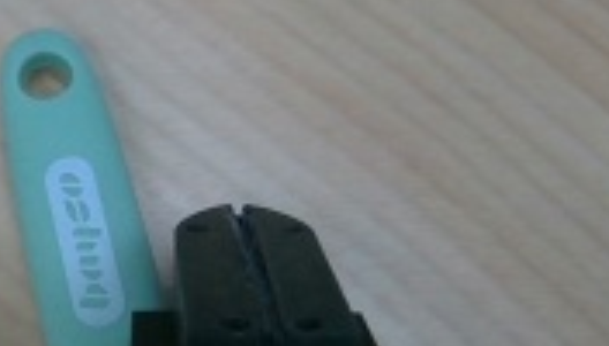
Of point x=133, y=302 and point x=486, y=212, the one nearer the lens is point x=133, y=302.
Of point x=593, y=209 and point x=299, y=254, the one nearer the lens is point x=299, y=254.
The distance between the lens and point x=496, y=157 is 13 cm.
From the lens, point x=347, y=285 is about 12 cm away.
